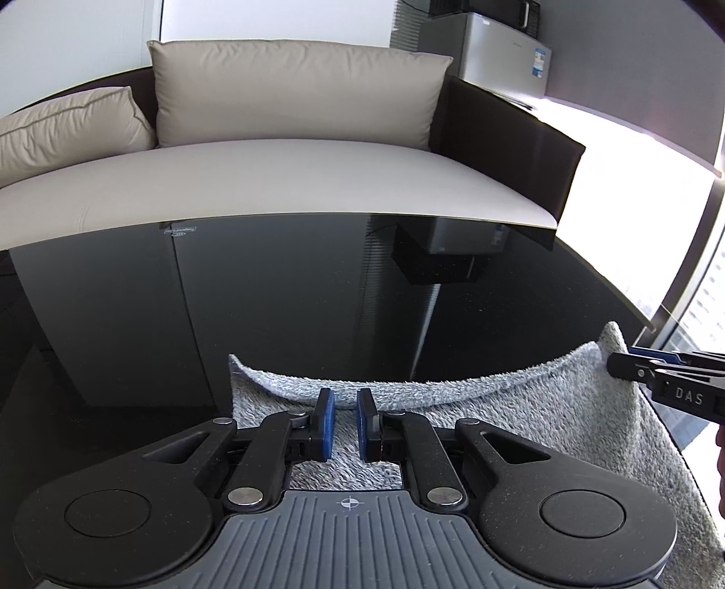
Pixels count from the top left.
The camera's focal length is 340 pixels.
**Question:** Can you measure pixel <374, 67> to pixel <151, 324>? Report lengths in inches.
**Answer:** 41 inches

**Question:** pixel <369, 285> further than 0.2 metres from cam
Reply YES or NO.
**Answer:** YES

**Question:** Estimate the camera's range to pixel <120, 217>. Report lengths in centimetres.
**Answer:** 44 centimetres

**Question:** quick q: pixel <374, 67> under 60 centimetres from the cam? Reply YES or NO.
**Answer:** NO

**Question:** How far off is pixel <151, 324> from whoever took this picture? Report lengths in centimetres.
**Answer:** 21 centimetres

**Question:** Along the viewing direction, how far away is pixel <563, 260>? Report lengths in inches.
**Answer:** 14 inches

